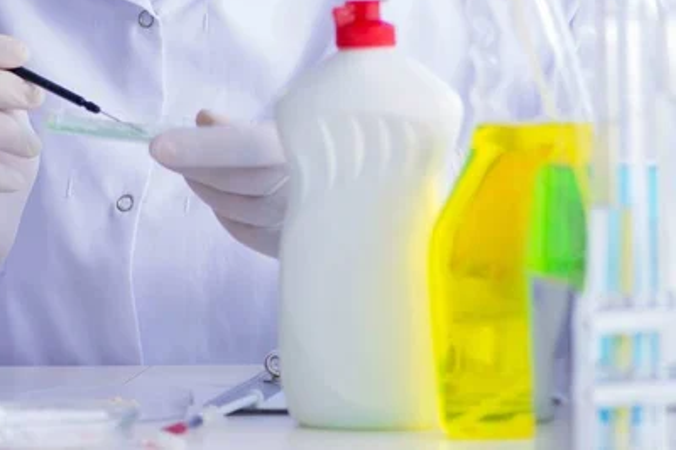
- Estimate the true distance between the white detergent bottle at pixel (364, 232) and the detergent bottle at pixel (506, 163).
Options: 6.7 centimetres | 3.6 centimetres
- 6.7 centimetres
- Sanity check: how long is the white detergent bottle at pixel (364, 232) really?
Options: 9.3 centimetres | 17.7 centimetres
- 17.7 centimetres
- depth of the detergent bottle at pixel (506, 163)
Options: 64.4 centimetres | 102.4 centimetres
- 102.4 centimetres
